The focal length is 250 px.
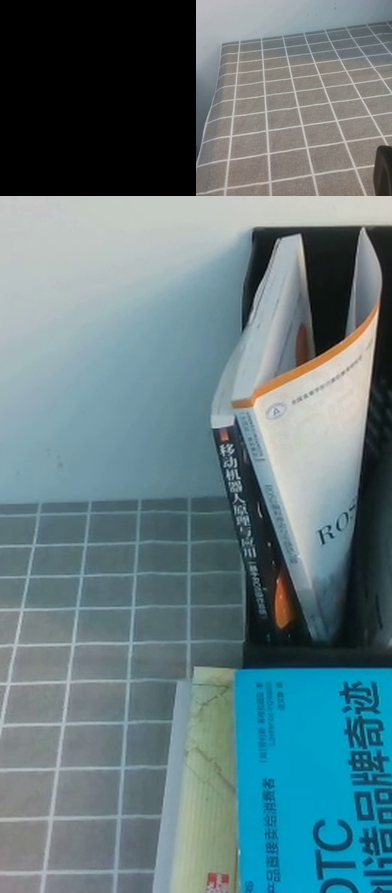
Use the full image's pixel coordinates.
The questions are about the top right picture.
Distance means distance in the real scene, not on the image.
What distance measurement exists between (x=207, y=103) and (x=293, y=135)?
16.19 inches

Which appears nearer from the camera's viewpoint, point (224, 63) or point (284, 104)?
point (284, 104)

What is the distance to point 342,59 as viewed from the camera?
0.484m

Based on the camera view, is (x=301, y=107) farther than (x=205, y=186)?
Yes

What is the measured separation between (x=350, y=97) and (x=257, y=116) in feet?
0.496

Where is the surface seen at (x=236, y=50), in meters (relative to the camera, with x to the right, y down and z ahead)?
(-0.126, -0.105, 0.549)

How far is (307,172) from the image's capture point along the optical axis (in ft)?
0.972

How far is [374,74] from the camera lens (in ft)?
1.440

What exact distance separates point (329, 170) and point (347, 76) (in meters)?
0.198

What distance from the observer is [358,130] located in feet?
1.121

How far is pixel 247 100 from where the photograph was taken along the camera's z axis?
16.12 inches

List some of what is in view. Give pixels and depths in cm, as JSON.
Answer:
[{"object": "table", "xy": [291, 102], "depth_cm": 39.7}]

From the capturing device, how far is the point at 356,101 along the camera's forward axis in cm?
38.9

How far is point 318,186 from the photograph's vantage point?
0.282 m

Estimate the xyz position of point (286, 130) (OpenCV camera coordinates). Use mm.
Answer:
(-10, 46, 353)

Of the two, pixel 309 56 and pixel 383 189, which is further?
pixel 309 56

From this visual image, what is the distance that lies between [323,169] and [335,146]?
0.039 metres

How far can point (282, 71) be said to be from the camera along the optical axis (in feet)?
1.535
